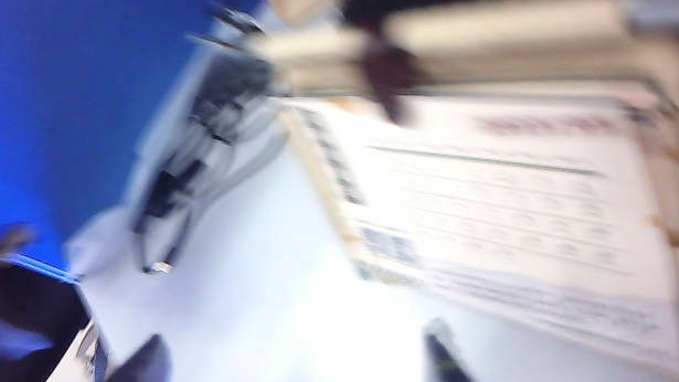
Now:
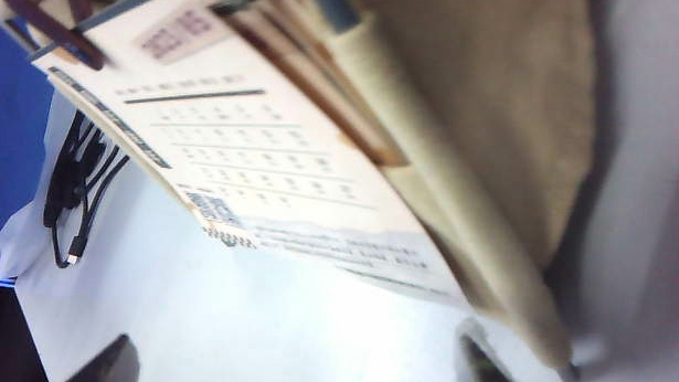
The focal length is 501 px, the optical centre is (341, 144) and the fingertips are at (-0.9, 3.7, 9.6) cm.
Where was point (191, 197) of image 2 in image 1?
[367, 232]
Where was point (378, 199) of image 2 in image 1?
[644, 269]
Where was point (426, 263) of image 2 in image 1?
[659, 326]
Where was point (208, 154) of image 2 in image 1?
[441, 203]
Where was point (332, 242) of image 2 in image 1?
[542, 295]
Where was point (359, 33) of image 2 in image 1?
out of view
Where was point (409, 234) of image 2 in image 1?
[656, 301]
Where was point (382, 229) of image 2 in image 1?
[624, 292]
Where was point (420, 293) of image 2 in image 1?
[630, 349]
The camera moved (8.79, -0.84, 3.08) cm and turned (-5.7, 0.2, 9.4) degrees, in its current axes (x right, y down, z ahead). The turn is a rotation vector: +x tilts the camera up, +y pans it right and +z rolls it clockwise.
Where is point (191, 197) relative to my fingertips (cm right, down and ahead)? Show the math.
Match in image 1: (367, 232)
Lens distortion: small
Corrected for the turn = (367, 232) rotated by (5.7, -0.2, -9.4) degrees = (375, 176)
Shift in x = 375 - 191 = 184 px
Pixels from centre = 375 - 341 = 34 px
Depth = (focal length * move right - pixels from centre * move ahead) / shift = (501 * 8.79 - 34 * 3.08) / 184 = (4403.79 - 104.72) / 184 = 4299.07 / 184 = 23.4 cm
Right of the camera = (x - centre x) * depth / focal length = (191 - 341) * 23.4 / 501 = -7.0 cm
Down from the camera = (y - centre y) * depth / focal length = (197 - 144) * 23.4 / 501 = 2.5 cm
From the fingertips = (right, down, depth) - fingertips = (-7.0, 2.5, 23.4) - (-0.9, 3.7, 9.6) = (-6.1, -1.2, 13.8) cm
If I closed now, would that point be between the fingertips? no
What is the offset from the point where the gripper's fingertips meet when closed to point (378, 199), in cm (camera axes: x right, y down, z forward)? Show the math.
Match in image 1: (644, 269)
Lens distortion: small
Corrected for the turn = (644, 269) rotated by (5.7, -0.2, -9.4) degrees = (649, 167)
Shift in x = 649 - 378 = 271 px
Pixels from centre = 649 - 341 = 308 px
Depth = (focal length * move right - pixels from centre * move ahead) / shift = (501 * 8.79 - 308 * 3.08) / 271 = (4403.79 - 948.64) / 271 = 3455.15 / 271 = 12.7 cm
Right of the camera = (x - centre x) * depth / focal length = (378 - 341) * 12.7 / 501 = 0.9 cm
Down from the camera = (y - centre y) * depth / focal length = (199 - 144) * 12.7 / 501 = 1.4 cm
From the fingertips = (right, down, depth) - fingertips = (0.9, 1.4, 12.7) - (-0.9, 3.7, 9.6) = (1.8, -2.3, 3.1) cm
If I closed now, would that point be between the fingertips? no
